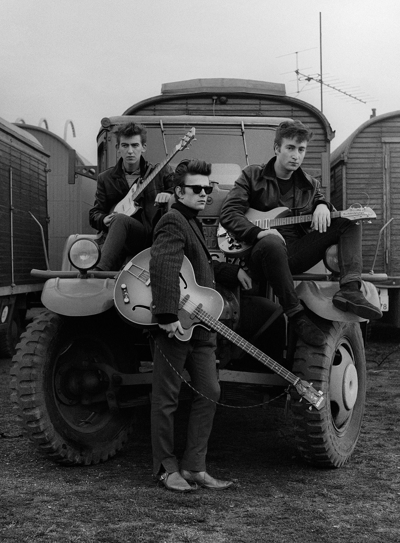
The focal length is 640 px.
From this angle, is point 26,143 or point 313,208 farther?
point 26,143

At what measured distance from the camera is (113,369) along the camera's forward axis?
13.2ft

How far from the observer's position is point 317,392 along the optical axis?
367 cm

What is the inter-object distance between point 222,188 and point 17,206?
17.1 ft

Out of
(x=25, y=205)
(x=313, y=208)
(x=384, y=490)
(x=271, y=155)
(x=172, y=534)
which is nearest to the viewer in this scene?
(x=172, y=534)

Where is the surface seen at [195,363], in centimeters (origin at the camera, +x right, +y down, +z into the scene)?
(-3, 51, 359)

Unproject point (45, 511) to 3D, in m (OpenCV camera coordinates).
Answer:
(-0.74, 1.14, 3.07)

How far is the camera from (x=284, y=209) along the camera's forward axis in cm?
410

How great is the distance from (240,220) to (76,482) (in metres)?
1.79

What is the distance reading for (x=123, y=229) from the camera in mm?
4293

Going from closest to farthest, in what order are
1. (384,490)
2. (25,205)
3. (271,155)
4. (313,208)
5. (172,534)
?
(172,534), (384,490), (313,208), (271,155), (25,205)

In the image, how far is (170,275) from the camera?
3404mm

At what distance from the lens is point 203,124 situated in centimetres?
606

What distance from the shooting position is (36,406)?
3.71 m

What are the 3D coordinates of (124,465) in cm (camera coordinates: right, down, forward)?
(-47, 120, 400)

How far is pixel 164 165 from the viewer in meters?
4.51

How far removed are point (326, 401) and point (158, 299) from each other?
3.91 feet

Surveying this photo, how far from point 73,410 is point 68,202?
27.1 ft

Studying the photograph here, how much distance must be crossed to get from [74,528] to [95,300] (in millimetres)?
1351

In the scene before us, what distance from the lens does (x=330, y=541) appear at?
9.05 ft

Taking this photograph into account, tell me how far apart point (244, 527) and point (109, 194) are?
2776 mm

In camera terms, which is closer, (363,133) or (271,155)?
(271,155)

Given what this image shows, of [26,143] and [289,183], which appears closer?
[289,183]
